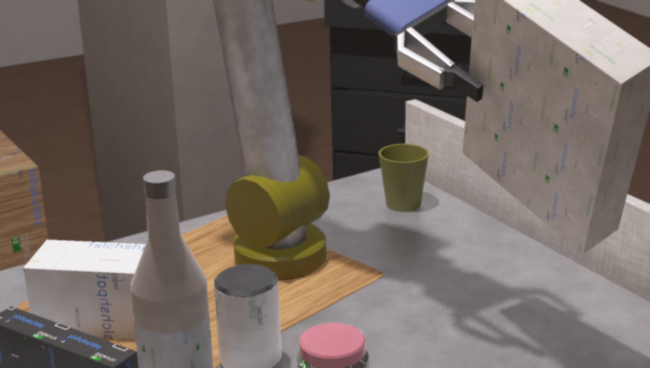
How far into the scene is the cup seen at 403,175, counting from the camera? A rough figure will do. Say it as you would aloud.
Five feet.

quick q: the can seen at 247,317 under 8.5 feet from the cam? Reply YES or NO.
YES.

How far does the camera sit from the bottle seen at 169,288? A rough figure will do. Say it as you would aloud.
Three feet.

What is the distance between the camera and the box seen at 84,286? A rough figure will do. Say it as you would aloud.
Four feet.

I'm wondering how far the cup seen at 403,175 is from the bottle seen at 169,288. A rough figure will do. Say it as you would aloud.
Two feet.

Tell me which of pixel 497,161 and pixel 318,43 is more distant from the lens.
Pixel 318,43.

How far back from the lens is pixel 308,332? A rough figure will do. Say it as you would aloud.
Four feet.

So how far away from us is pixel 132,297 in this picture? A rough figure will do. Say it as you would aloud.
Four feet.

